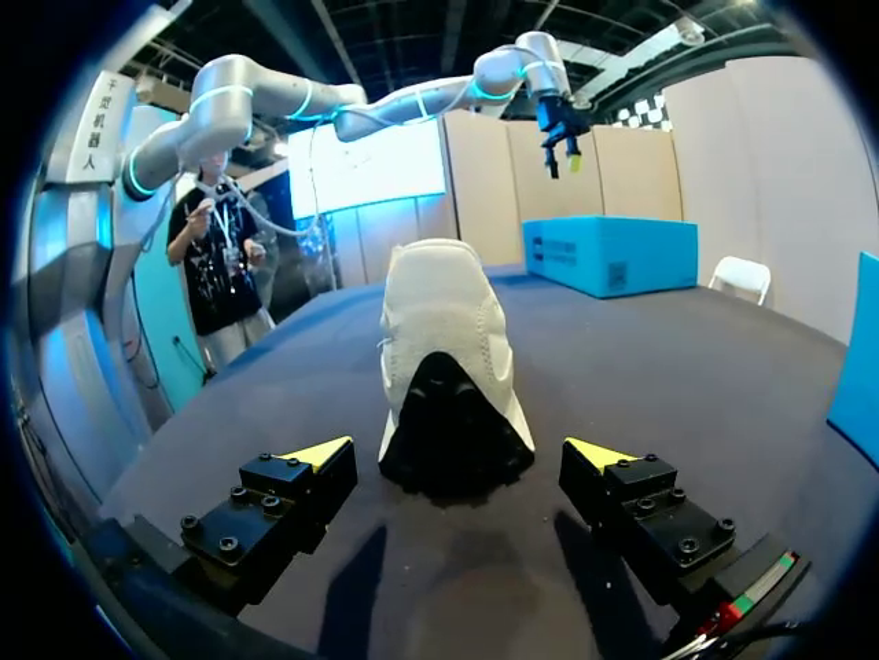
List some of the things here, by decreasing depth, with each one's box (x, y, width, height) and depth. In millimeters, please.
- large display screen: [288, 120, 157, 100]; 1629 mm
- blue cardboard box: [523, 216, 175, 82]; 430 mm
- white shoe: [379, 239, 155, 223]; 118 mm

